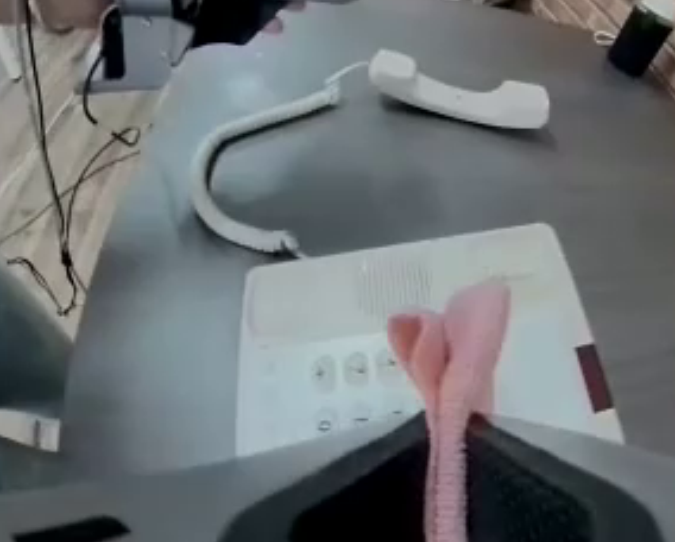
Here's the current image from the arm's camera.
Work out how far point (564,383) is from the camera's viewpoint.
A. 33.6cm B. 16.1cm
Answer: B.
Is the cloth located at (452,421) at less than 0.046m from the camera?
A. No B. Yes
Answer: A.
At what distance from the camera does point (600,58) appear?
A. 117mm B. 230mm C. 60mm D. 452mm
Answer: D.
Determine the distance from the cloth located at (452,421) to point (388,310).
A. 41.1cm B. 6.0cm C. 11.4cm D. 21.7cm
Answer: C.
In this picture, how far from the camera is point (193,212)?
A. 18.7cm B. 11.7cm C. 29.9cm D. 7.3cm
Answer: C.
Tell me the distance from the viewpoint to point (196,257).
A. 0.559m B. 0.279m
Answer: B.
